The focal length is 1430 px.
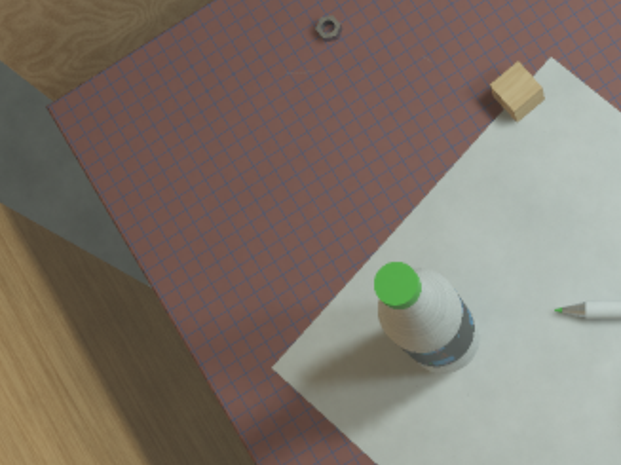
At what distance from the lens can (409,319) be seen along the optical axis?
39.72 inches

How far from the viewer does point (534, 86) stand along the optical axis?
1181 mm

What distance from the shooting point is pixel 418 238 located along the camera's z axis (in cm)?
120.6

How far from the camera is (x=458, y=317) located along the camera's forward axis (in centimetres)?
105.0

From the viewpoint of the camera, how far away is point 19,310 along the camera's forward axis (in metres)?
1.292

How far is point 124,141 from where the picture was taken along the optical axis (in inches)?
50.74
